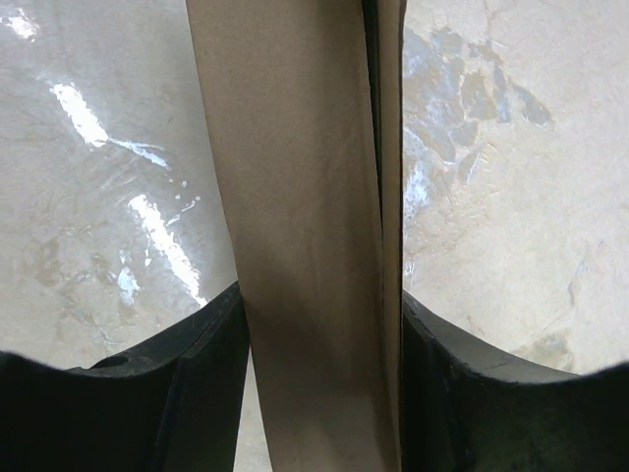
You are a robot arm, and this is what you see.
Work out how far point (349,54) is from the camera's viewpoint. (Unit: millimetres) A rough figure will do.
about 103 millimetres
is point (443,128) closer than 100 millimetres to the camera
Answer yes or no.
no
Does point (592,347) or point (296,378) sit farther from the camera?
point (592,347)
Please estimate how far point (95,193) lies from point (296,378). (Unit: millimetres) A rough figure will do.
about 142 millimetres
